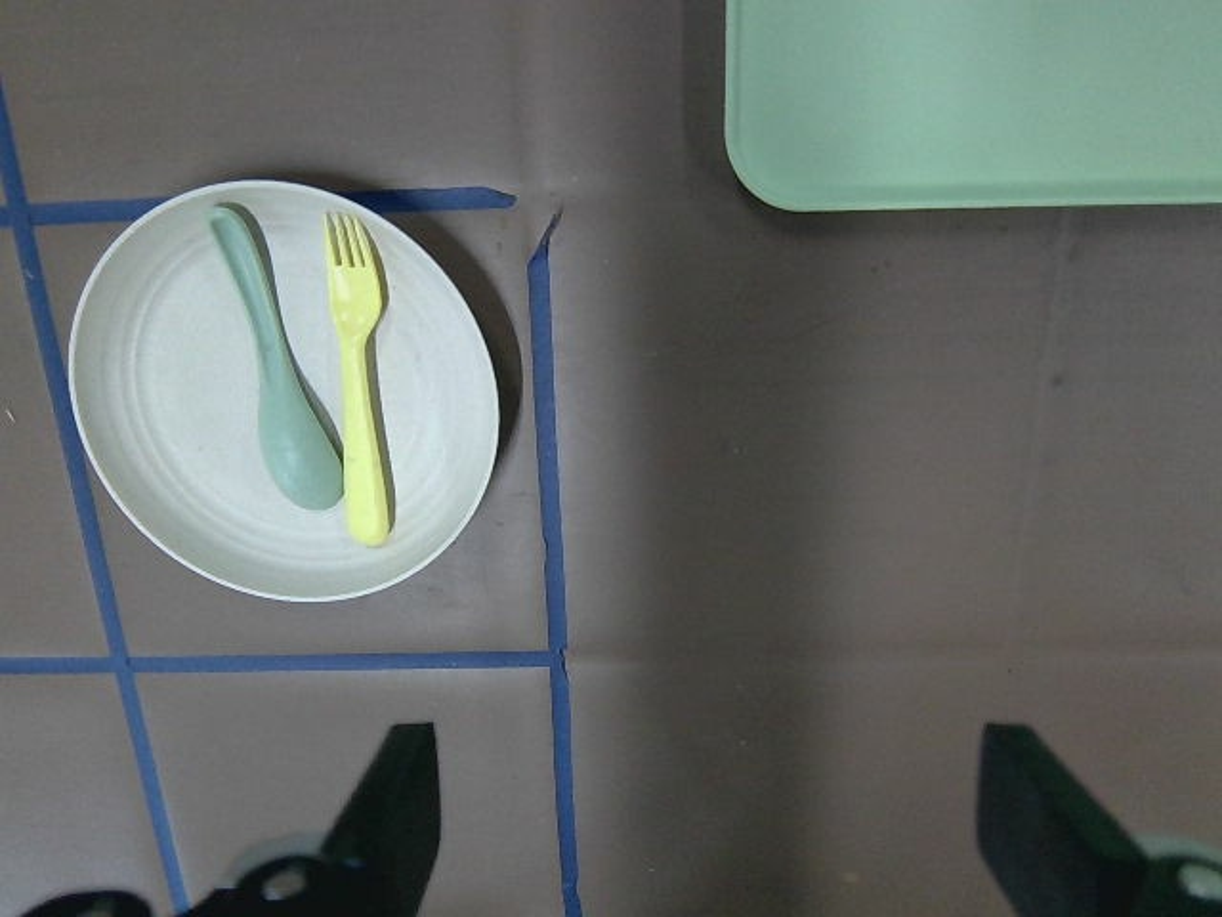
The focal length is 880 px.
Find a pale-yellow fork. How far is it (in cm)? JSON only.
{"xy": [354, 402], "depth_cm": 41.7}
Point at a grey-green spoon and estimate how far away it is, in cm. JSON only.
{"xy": [283, 383], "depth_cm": 41.8}
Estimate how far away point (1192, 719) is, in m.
0.47
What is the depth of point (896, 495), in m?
0.44
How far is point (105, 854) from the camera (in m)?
0.52
